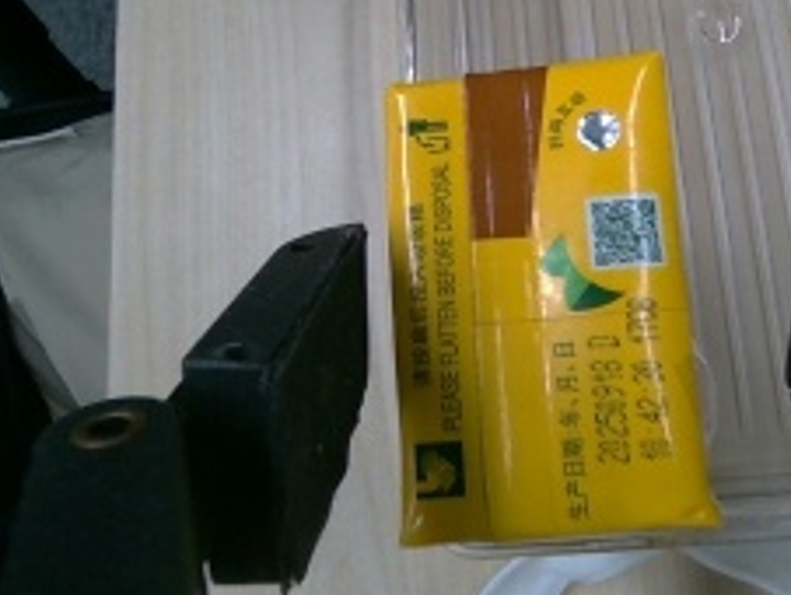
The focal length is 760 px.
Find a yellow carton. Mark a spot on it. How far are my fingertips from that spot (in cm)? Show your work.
Where the fingertips would meet: at (567, 264), depth ≈ 11.2 cm
Yellow carton: at (551, 428), depth ≈ 9.5 cm
Forward = object depth − fingertip depth = 9.5 − 11.2 = -1.7 cm
Right of the fingertips ≈ -0.3 cm
Down from the fingertips ≈ 2.0 cm
Distance = √(forward² + right² + down²) = √((-1.7)² + (-0.3)² + 2.0²) = 2.6 cm
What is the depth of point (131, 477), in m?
0.06
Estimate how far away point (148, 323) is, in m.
0.22
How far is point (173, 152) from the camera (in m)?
0.24
